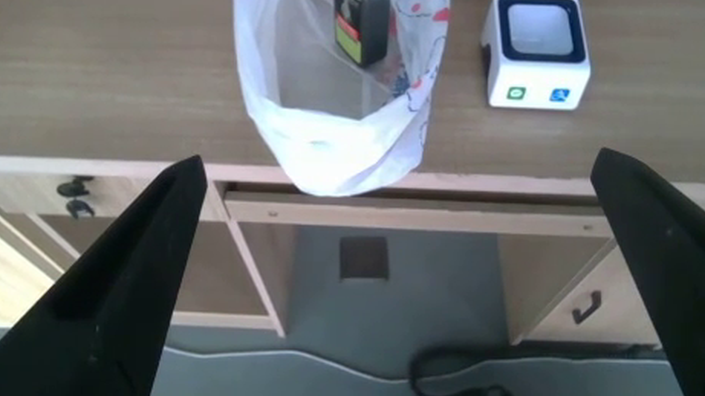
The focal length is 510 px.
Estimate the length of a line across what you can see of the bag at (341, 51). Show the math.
Physical span ~ 19.3 cm
Edge pixels: (236, 51), (442, 51)
Span in pixels = 442 - 236 = 206 px
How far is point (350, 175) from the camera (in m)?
0.462
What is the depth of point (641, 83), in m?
0.575
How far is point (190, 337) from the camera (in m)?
1.146
